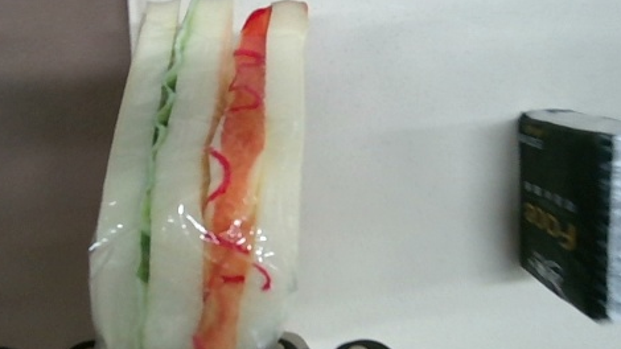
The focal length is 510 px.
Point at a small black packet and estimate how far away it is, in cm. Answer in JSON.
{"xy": [587, 212], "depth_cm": 18.5}
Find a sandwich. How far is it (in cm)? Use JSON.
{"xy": [205, 216], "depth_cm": 11.0}
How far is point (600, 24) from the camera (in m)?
0.224
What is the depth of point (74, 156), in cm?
22.3
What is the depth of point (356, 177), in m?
0.230
